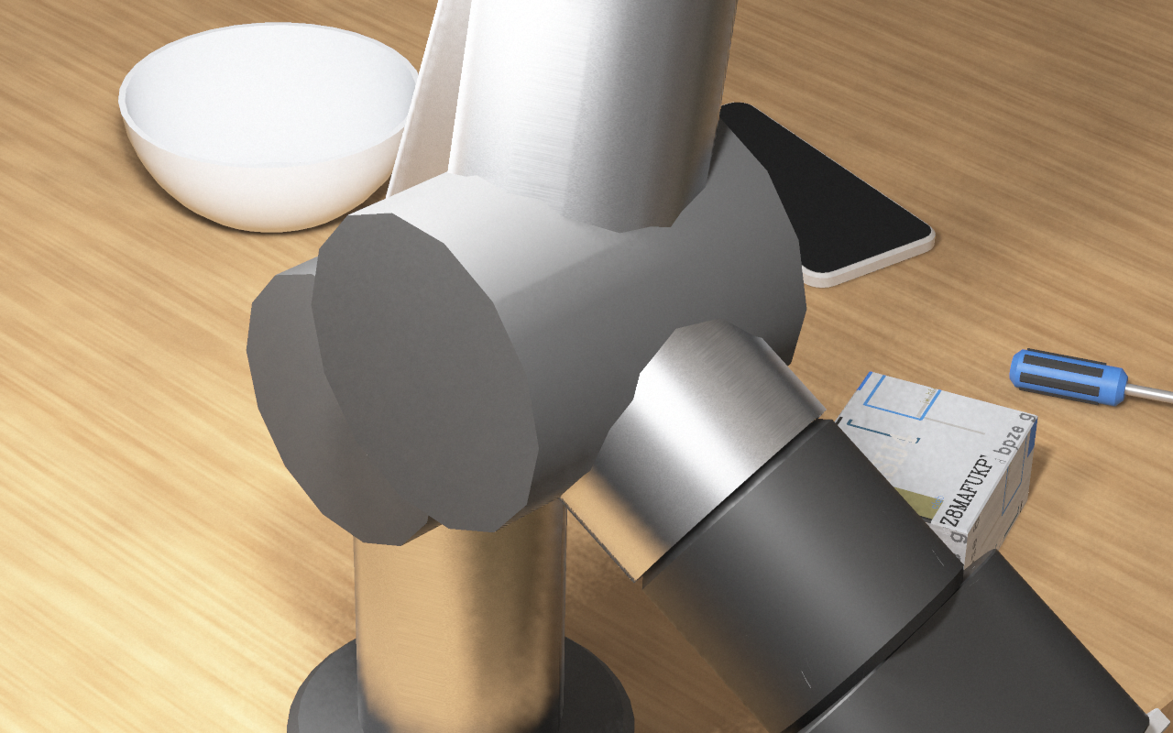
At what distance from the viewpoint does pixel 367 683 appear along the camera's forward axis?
1013mm

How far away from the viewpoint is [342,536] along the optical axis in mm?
1184

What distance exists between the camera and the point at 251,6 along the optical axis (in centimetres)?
156.1

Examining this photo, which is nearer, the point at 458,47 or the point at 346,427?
the point at 458,47

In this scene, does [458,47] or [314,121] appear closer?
[458,47]

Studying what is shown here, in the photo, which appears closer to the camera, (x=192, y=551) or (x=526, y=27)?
(x=526, y=27)

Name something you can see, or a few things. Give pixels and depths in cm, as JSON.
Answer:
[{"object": "screwdriver", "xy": [1076, 378], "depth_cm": 126.2}]

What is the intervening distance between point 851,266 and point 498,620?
1.363 ft

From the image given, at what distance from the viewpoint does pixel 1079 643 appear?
0.817 m

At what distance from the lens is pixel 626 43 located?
2.535ft

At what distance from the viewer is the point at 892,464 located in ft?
3.796

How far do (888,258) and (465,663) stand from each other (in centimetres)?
43.5

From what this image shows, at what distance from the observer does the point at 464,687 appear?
99.1cm

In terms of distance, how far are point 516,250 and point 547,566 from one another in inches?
9.18

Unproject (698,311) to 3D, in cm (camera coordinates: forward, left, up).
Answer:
(79.6, -3.0, 1.4)

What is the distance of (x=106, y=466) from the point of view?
48.01 inches

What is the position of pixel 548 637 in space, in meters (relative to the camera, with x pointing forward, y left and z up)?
(1.000, 0.013, -0.090)

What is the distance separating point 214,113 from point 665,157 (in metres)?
0.669
